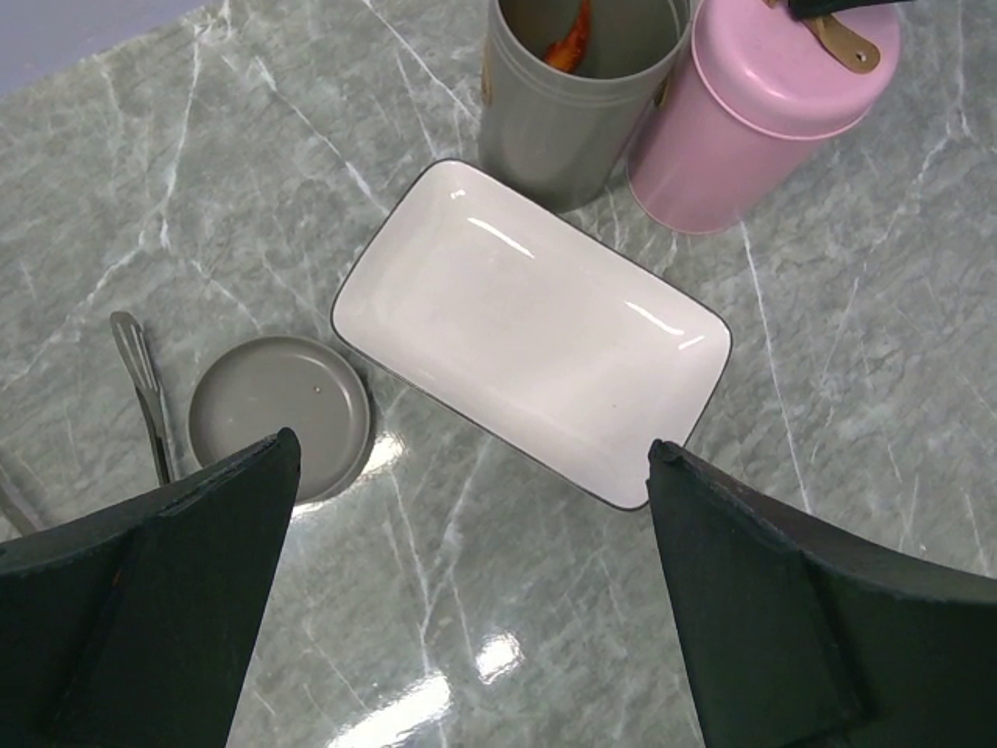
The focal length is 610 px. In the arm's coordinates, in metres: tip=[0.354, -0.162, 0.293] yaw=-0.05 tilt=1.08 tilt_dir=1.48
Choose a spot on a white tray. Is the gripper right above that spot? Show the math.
White tray: pixel (503, 312)
Spot straight below the gripper: (454, 483)
Offset right in the image ≈ 0.031 m
Offset up in the image ≈ 0.120 m
Image right, in the arm's axes = (cos(yaw), sin(yaw)) = (cos(-0.05), sin(-0.05)) = (0.999, -0.050)
Image up, in the arm's axes = (-sin(yaw), cos(yaw)) = (0.050, 0.999)
Move = offset right × image right + offset up × image up = 0.031 × (0.999, -0.050) + 0.120 × (0.050, 0.999) = (0.037, 0.118) m
New position = tip + move = (0.354, -0.162) + (0.037, 0.118) = (0.391, -0.044) m
Length of the move = √(0.037² + 0.118²) = 0.124 m
Lined up (within 0.02 m)? 0.124 ≥ 0.02, so no
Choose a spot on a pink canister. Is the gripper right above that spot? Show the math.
Pink canister: pixel (759, 94)
Spot straight below the gripper: (454, 483)
Offset right in the image ≈ 0.147 m
Offset up in the image ≈ 0.195 m
Image right, in the arm's axes = (cos(yaw), sin(yaw)) = (cos(-0.05), sin(-0.05)) = (0.999, -0.050)
Image up, in the arm's axes = (-sin(yaw), cos(yaw)) = (0.050, 0.999)
Move = offset right × image right + offset up × image up = 0.147 × (0.999, -0.050) + 0.195 × (0.050, 0.999) = (0.157, 0.187) m
New position = tip + move = (0.354, -0.162) + (0.157, 0.187) = (0.511, 0.025) m
Length of the move = √(0.157² + 0.187²) = 0.244 m
Lined up (within 0.02 m)? 0.244 ≥ 0.02, so no
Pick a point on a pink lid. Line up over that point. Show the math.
Pink lid: pixel (764, 63)
Spot straight below the gripper: (454, 483)
Offset right in the image ≈ 0.149 m
Offset up in the image ≈ 0.209 m
Image right, in the arm's axes = (cos(yaw), sin(yaw)) = (cos(-0.05), sin(-0.05)) = (0.999, -0.050)
Image up, in the arm's axes = (-sin(yaw), cos(yaw)) = (0.050, 0.999)
Move = offset right × image right + offset up × image up = 0.149 × (0.999, -0.050) + 0.209 × (0.050, 0.999) = (0.159, 0.201) m
New position = tip + move = (0.354, -0.162) + (0.159, 0.201) = (0.513, 0.039) m
Length of the move = √(0.159² + 0.201²) = 0.256 m
Lined up before the move (within 0.02 m)? 0.256 ≥ 0.02, so no
